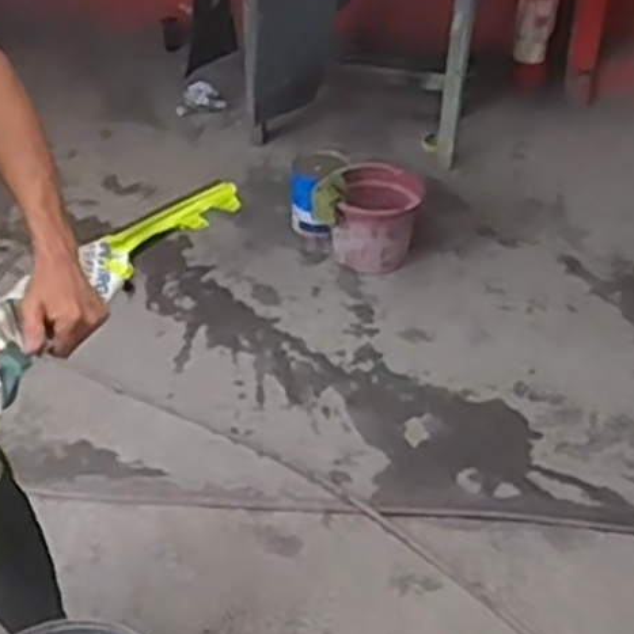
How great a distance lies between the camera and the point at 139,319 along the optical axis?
243.9 centimetres

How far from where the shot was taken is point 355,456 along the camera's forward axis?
2116mm

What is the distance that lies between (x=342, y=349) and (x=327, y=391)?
0.171 meters

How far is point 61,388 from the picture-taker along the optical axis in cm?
224.9

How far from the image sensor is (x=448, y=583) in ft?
6.000

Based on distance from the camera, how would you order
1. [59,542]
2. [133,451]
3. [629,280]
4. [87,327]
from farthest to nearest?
[629,280], [133,451], [59,542], [87,327]

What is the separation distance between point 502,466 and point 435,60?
1188 millimetres

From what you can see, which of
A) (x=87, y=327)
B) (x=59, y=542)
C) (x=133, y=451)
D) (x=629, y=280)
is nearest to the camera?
(x=87, y=327)

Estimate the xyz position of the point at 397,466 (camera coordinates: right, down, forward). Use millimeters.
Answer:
(168, 316, 2096)

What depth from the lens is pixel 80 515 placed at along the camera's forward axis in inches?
77.33

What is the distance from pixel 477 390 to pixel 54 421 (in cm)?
95.4

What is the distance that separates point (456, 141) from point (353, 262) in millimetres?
567

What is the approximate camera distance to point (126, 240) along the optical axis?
1217 mm

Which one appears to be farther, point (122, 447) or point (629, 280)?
point (629, 280)

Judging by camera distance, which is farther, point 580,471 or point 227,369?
point 227,369

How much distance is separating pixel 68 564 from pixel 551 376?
1133mm

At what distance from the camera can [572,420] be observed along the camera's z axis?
217.6 centimetres

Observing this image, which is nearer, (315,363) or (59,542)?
(59,542)

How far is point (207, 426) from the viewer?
219.4cm

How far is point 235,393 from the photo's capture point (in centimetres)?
225.4

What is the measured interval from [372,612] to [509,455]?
503 millimetres

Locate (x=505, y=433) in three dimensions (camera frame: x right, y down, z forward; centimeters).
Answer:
(40.8, 25.5, 217.4)

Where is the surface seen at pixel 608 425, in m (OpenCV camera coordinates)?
(0.619, 0.233, 2.143)
